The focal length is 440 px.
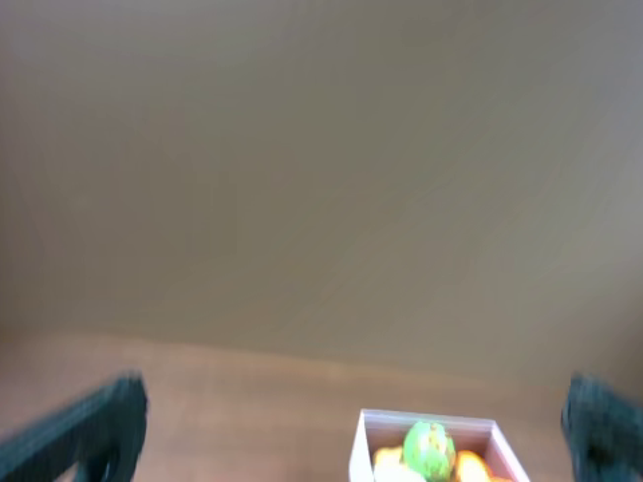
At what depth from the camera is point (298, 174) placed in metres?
0.73

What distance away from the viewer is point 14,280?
30.96 inches

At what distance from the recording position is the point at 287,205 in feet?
2.45

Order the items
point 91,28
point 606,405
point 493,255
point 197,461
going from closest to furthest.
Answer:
1. point 606,405
2. point 197,461
3. point 91,28
4. point 493,255

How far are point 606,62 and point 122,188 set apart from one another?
82.1cm

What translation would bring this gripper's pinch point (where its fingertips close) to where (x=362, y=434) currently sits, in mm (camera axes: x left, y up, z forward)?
(-44, -206, 440)

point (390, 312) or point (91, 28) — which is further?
point (390, 312)

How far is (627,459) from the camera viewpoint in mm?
69

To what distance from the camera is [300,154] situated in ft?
2.36

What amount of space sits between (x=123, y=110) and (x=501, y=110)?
604 millimetres

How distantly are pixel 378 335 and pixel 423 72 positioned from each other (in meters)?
0.47

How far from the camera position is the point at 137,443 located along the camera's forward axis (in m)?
0.10

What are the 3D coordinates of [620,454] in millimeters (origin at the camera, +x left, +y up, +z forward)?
(-52, -37, 71)

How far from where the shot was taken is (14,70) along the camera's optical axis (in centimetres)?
68.2

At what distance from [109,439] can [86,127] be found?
2.412 feet

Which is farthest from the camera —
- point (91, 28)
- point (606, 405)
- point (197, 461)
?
point (91, 28)

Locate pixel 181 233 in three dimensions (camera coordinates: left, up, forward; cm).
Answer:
(23.7, 1.2, 76.3)

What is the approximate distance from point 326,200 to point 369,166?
92 millimetres

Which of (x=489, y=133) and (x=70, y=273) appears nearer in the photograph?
(x=489, y=133)

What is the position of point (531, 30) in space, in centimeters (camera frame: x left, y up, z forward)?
(-33.2, 33.5, 66.0)

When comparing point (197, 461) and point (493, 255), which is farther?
point (493, 255)

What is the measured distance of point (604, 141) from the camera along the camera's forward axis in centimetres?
71.3

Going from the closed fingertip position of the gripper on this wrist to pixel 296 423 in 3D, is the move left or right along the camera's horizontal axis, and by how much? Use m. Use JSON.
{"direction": "left", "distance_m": 0.044}

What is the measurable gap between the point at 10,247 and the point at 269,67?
0.53 m

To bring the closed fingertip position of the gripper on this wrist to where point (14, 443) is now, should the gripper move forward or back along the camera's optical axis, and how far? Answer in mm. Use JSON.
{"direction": "back", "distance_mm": 28}

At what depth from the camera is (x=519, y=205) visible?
2.453 ft

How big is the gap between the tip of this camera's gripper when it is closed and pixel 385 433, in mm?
529
